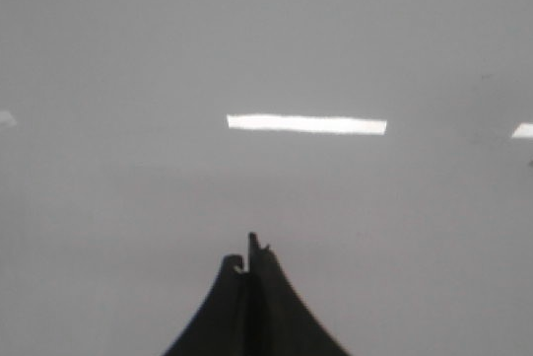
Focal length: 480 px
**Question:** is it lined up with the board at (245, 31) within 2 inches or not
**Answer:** Yes

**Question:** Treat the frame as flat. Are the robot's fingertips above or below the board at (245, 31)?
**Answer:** The robot's fingertips appear below the board at (245, 31) in the frame.

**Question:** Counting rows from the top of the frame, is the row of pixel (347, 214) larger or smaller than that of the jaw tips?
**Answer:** The row number is smaller for pixel (347, 214).

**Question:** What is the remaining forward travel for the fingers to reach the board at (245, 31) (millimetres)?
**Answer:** Roughly 362 millimetres ahead of the tips.

